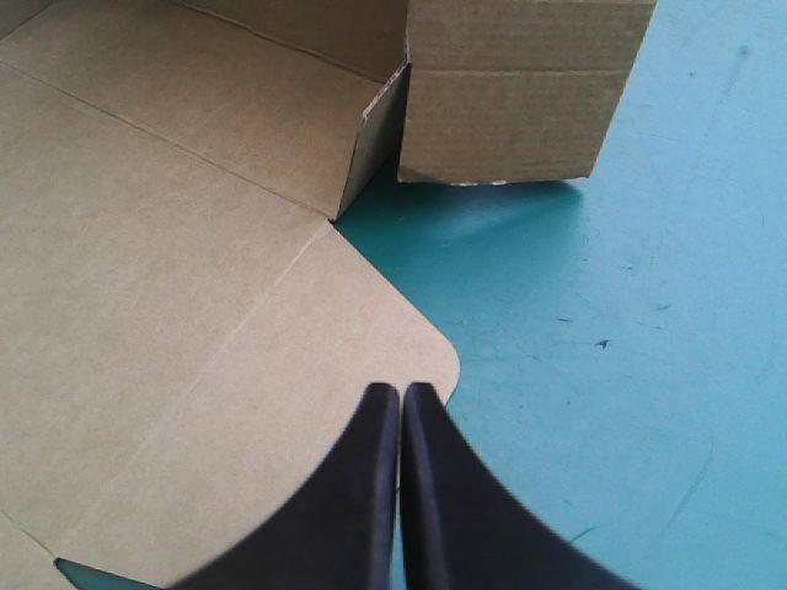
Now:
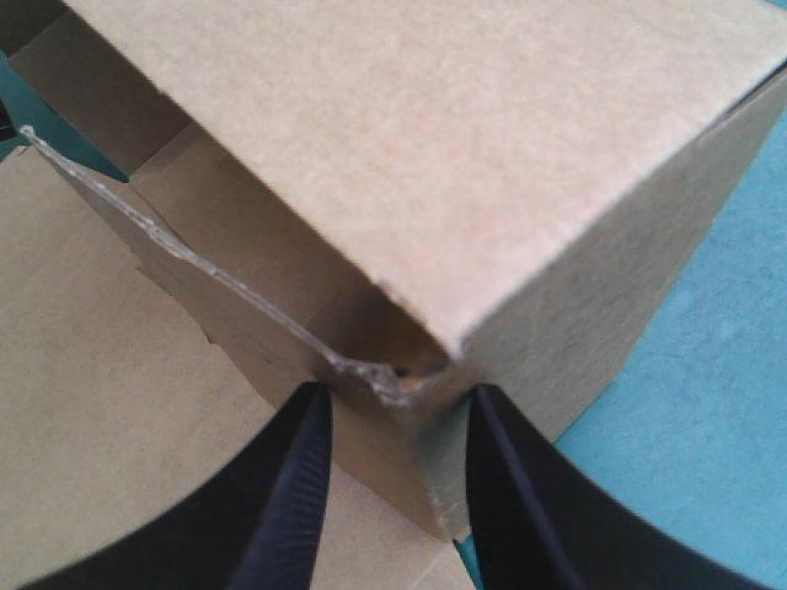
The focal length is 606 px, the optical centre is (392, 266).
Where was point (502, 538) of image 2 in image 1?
on the gripper
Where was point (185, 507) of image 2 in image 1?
on the gripper
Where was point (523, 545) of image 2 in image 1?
on the gripper
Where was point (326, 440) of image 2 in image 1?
on the gripper
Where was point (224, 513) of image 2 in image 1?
on the gripper
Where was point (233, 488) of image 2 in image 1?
on the gripper
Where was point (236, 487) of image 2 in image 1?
on the gripper
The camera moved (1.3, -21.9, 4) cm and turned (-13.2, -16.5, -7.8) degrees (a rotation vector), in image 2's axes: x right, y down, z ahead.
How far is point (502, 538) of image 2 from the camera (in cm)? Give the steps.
Match in image 1: it moves with the camera, so can't triangulate
Depth ≈ 9.0 cm
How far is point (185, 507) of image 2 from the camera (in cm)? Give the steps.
Match in image 1: it moves with the camera, so can't triangulate
Depth ≈ 7.6 cm
